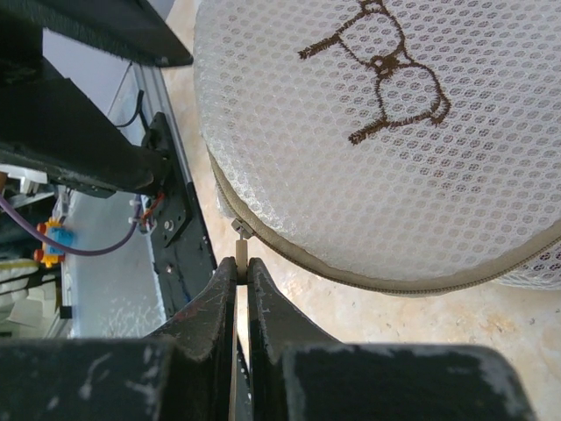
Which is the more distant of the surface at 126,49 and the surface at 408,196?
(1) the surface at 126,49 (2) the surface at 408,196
(2)
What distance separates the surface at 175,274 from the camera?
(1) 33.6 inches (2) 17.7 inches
(2)
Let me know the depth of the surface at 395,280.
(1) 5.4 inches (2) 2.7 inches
(1)
